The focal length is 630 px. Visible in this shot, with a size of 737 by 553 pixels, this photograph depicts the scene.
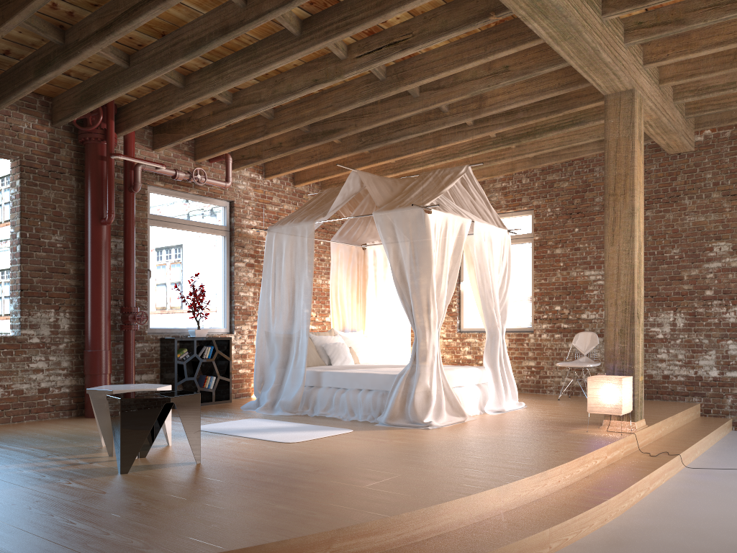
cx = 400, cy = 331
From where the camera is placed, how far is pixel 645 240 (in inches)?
326

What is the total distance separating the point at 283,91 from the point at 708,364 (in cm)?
592

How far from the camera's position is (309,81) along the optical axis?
20.0 ft

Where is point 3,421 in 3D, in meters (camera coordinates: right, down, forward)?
(-3.93, 0.89, 6.29)

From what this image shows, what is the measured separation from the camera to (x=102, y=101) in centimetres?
613

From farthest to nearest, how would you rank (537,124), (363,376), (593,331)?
(593,331) → (537,124) → (363,376)

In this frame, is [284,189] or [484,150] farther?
[284,189]

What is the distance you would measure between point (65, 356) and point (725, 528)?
6353 millimetres

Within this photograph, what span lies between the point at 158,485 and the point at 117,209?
15.0 ft

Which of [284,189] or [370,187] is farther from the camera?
[284,189]

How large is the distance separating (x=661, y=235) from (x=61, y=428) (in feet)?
23.8

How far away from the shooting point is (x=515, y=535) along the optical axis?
10.9 ft

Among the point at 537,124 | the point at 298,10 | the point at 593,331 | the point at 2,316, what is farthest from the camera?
the point at 2,316

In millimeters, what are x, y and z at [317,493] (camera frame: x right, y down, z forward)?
(-463, 911, 3569)

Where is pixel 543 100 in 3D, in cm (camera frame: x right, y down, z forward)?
(161, -261, 718)

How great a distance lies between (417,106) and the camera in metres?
6.77

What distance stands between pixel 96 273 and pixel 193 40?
2790 millimetres

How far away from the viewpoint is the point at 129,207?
712 centimetres

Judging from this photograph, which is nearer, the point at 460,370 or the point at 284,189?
the point at 460,370

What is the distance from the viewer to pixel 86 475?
4043 millimetres

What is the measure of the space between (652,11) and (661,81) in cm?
120

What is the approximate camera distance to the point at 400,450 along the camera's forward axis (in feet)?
15.9

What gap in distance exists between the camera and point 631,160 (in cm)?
582
